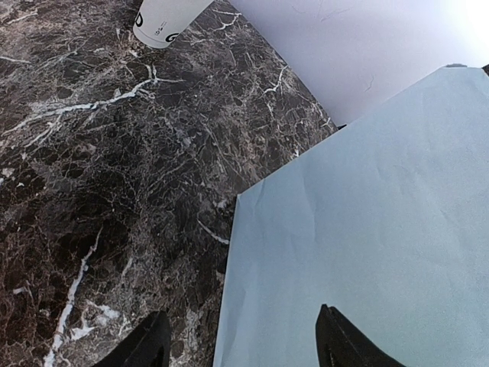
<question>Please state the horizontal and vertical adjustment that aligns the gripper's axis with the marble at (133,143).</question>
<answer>Left by 10.7 centimeters, up by 2.6 centimeters.</answer>
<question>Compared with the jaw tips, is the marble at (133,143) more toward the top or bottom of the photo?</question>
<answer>Top.</answer>
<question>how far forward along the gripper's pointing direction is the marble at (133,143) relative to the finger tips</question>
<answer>17.5 centimeters.</answer>
